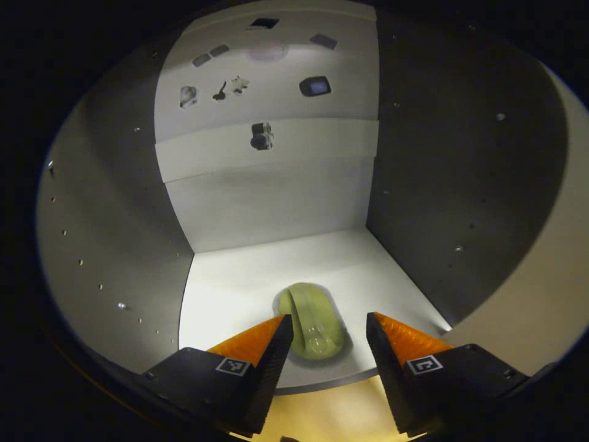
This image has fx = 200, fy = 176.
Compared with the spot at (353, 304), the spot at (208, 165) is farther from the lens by 42 mm.
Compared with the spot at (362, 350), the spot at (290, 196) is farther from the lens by 159 mm.
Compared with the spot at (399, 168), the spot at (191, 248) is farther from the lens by 95 mm.
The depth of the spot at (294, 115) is 254 mm.
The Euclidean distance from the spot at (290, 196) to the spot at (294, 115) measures 152 mm.
